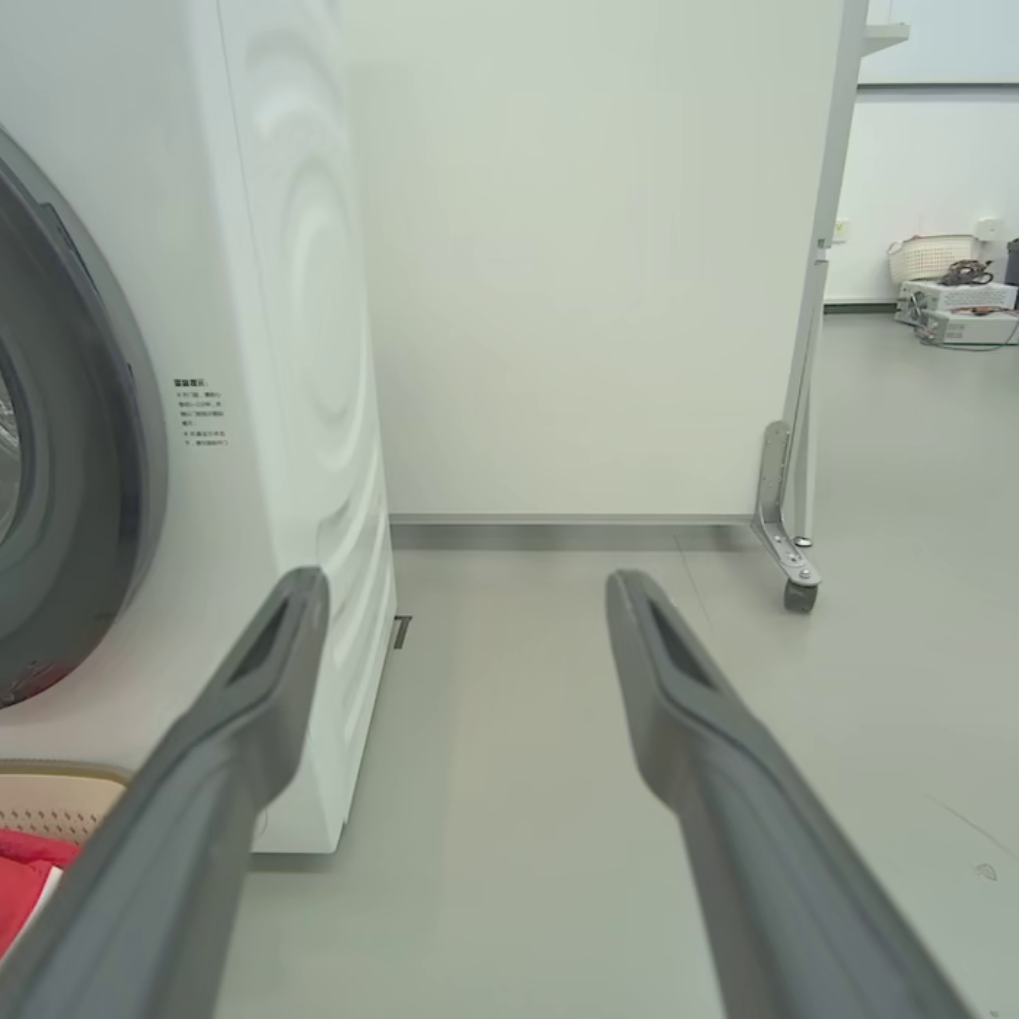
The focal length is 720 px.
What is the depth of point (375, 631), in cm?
81.3
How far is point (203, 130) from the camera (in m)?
0.360
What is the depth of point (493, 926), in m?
0.566
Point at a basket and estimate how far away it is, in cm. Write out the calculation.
Position in the image: (923, 257)
Opposite edges: (888, 262), (974, 251)
Size in the image = sqrt((974 - 888)^2 + (262 - 251)^2) = 87 px
True size ≈ 27.8 cm
Depth = focal length * true size / size in the image = 720 * 27.8 / 87 = 230.1 cm
